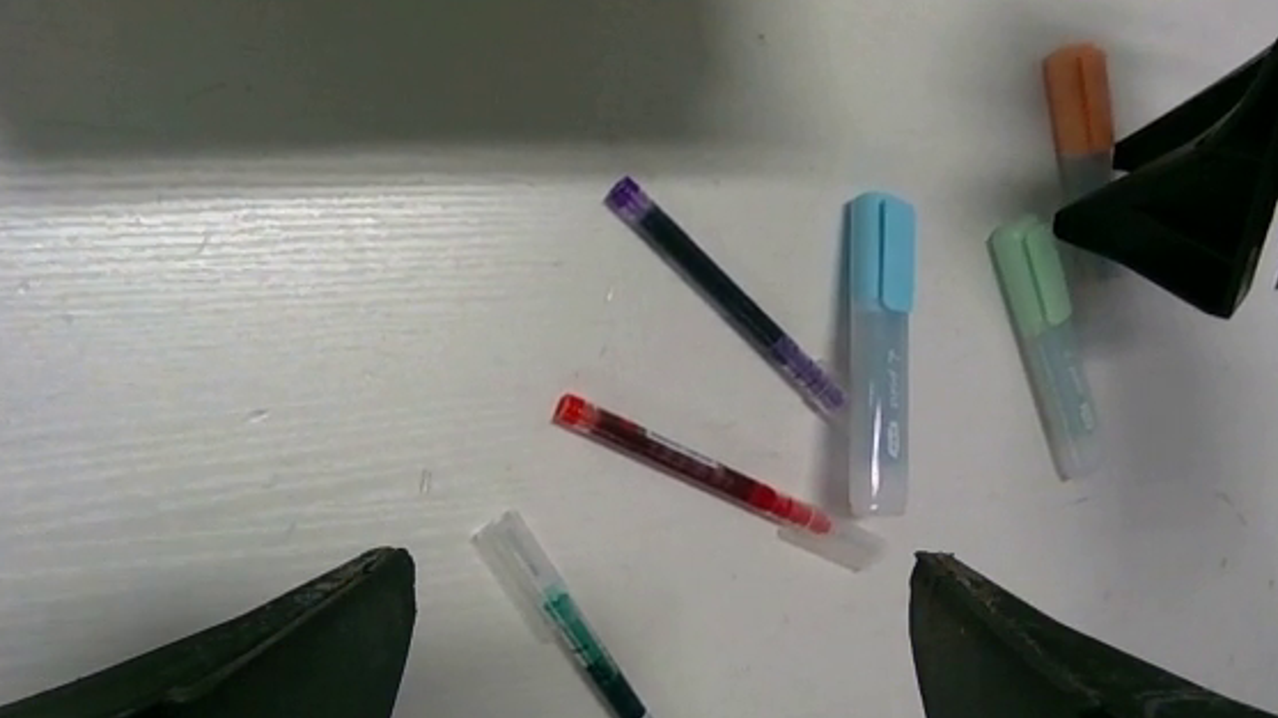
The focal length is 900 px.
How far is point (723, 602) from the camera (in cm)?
32.1
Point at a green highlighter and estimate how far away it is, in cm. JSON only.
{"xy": [1024, 248], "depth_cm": 36.3}
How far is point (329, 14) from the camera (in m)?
0.240
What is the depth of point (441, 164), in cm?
25.9
